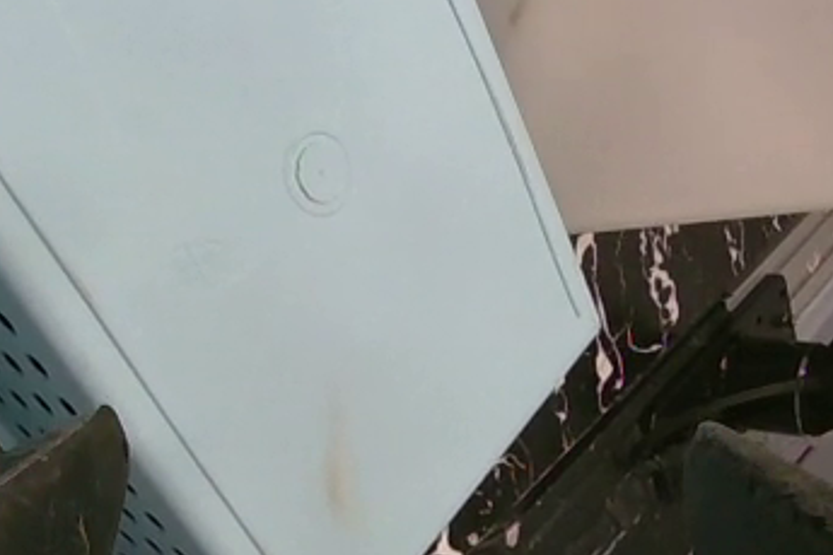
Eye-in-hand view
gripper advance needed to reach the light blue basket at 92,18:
12.4 cm
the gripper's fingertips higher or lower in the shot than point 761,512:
higher
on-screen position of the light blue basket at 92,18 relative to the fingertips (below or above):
above
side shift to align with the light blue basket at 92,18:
left 7.8 cm
